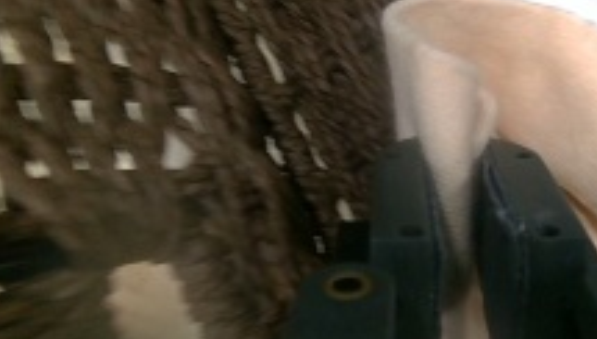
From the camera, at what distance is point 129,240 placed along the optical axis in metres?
0.10

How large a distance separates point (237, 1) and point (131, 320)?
0.11 m

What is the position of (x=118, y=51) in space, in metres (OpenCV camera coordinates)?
(-0.033, -0.022, 0.120)

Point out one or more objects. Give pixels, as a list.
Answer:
- peach sock (534,84)

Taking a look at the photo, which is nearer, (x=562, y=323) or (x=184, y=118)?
(x=562, y=323)

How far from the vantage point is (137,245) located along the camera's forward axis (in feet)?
0.33

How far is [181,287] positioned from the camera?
11.3 centimetres

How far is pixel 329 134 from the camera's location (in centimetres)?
16.6

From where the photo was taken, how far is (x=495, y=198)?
0.283 feet

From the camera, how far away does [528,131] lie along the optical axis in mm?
115

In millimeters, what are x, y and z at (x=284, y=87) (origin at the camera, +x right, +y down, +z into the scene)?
(-3, -23, 171)

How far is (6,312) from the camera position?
0.263 ft

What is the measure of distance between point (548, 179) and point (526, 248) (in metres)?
0.02

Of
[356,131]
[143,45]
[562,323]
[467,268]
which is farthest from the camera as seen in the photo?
[356,131]

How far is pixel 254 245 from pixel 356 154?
0.05 m

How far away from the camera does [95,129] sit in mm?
107

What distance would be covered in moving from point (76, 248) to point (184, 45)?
58 mm

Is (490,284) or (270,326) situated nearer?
(490,284)
